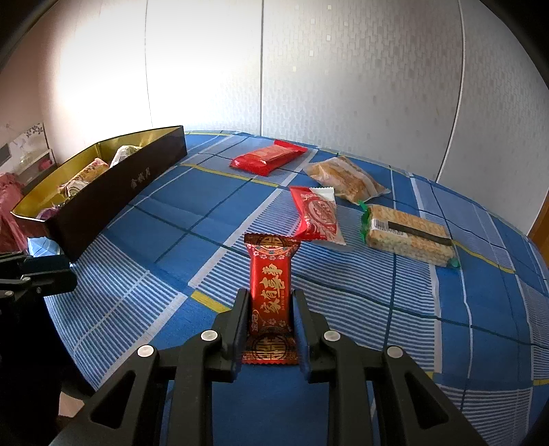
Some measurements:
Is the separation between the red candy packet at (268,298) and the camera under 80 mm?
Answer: no
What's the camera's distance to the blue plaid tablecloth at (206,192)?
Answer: 224 mm
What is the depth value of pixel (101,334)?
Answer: 96 mm
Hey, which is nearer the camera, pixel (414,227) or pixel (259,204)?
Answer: pixel (414,227)
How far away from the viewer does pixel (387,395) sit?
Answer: 50 mm
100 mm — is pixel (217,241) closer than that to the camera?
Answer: no
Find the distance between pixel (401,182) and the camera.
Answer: 266 mm
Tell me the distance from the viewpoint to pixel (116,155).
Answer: 272 mm
